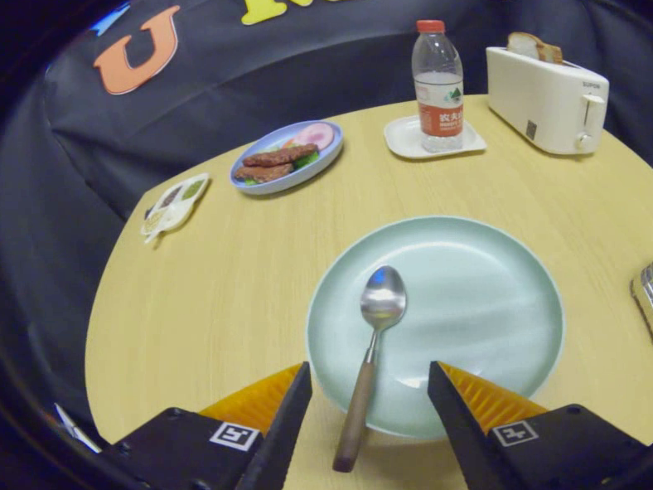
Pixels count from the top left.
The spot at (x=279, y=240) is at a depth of 334 millimeters.
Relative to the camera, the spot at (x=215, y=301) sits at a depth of 303 millimeters.
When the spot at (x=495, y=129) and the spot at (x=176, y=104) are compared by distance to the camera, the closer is the spot at (x=495, y=129).
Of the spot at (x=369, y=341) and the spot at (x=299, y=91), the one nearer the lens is the spot at (x=369, y=341).
